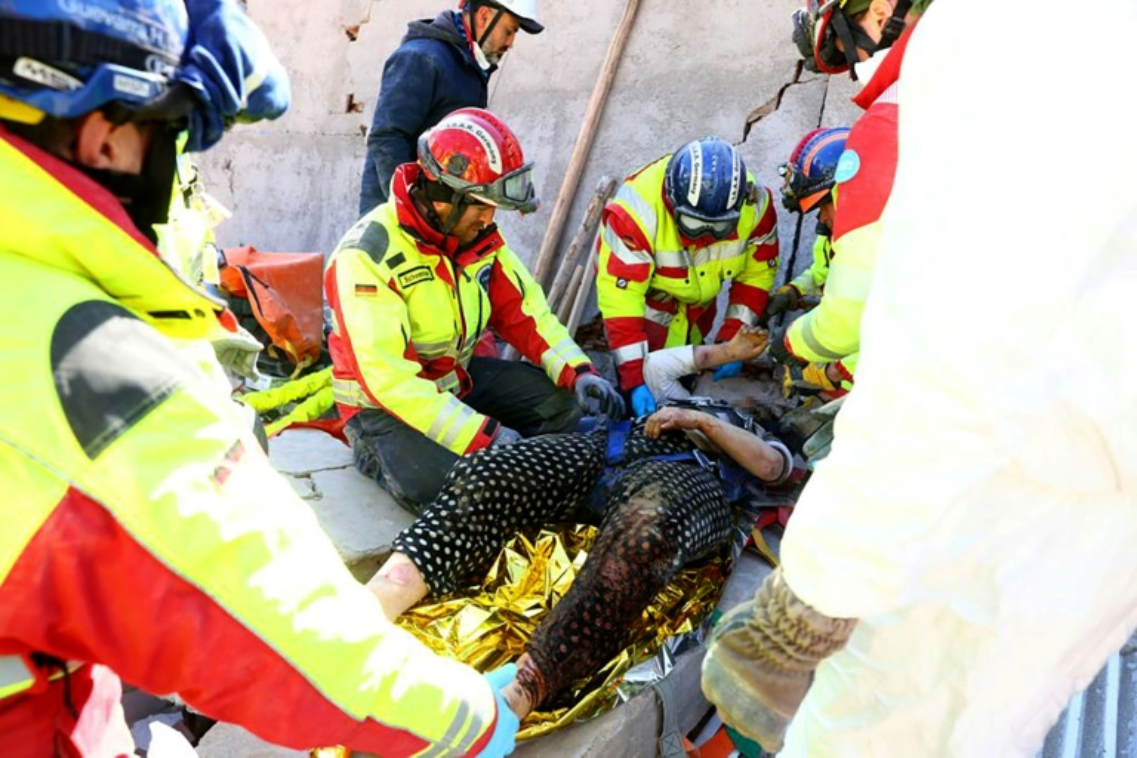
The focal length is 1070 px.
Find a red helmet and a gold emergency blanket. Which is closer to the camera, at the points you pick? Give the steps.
Red helmet: at (478, 160), depth ≈ 256.2 cm
Gold emergency blanket: at (535, 594), depth ≈ 223.4 cm
Depths: 223.4 < 256.2
Answer: gold emergency blanket
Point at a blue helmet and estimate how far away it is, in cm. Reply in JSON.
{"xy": [706, 188], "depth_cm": 293.2}
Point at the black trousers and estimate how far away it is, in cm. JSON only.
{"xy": [563, 492], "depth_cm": 230.6}
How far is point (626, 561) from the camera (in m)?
2.05
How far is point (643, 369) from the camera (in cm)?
313.7
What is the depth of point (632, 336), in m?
3.17
